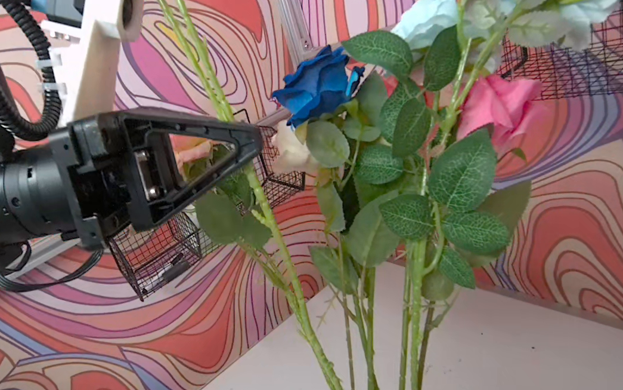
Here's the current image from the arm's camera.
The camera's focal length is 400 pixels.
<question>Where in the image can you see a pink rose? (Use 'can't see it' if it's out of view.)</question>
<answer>(500, 105)</answer>
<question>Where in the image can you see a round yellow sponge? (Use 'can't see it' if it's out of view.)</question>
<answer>can't see it</answer>
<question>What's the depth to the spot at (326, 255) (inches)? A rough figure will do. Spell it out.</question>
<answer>fourteen inches</answer>
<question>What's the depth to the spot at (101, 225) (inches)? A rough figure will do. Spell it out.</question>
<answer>eight inches</answer>
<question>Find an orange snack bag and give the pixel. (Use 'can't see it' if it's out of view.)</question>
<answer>can't see it</answer>
